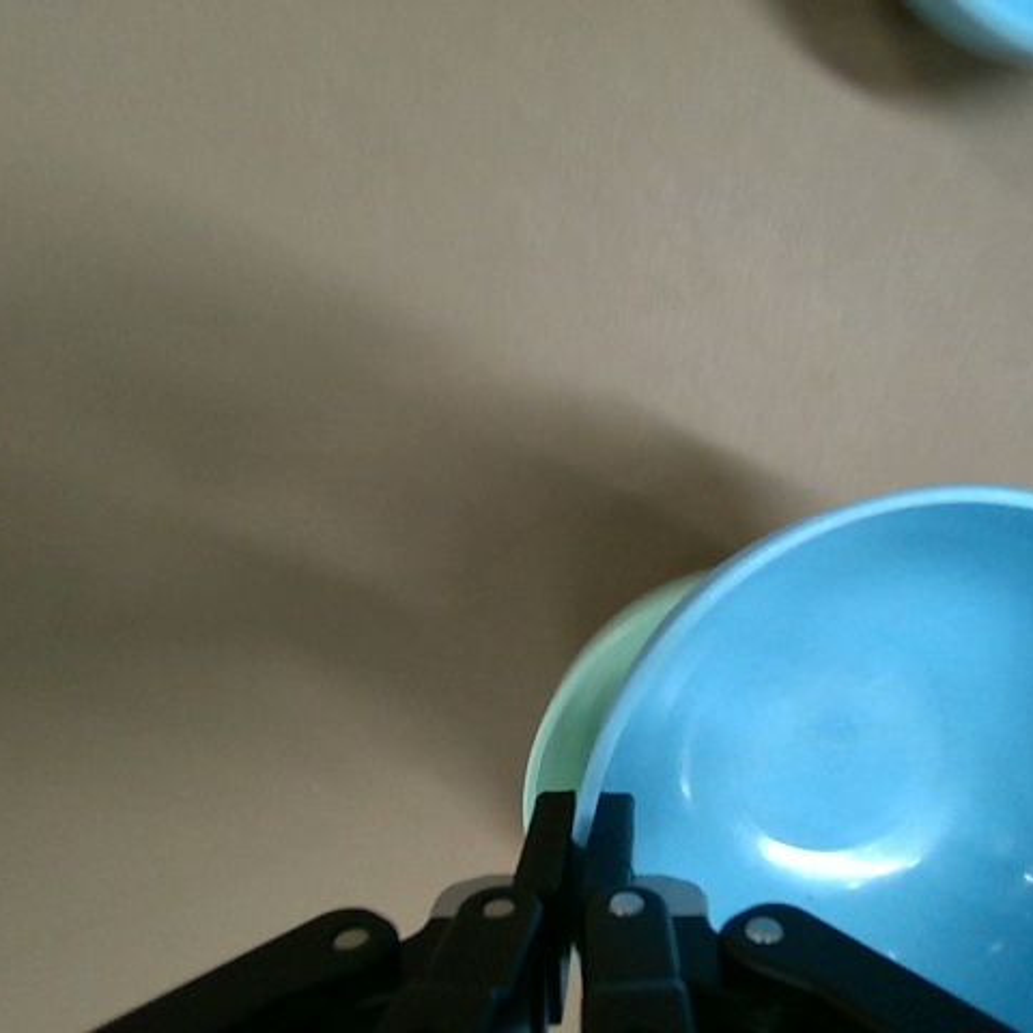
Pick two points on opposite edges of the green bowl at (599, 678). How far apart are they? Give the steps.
Real span ≈ 7.9 cm
Edges: (523, 815), (659, 587)
Span in pixels = √((659 - 523)² + (815 - 587)²) = 265 px
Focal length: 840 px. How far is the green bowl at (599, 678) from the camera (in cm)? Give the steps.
Depth = focal length · real span / span in pixels = 840 · 7.9 / 265 = 25.0 cm
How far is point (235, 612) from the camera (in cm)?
26.1
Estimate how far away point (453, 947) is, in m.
0.107
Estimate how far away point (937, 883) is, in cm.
18.0
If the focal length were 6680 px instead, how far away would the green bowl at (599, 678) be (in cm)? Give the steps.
Depth = focal length · real span / span in pixels = 6680 · 7.9 / 265 = 199.1 cm
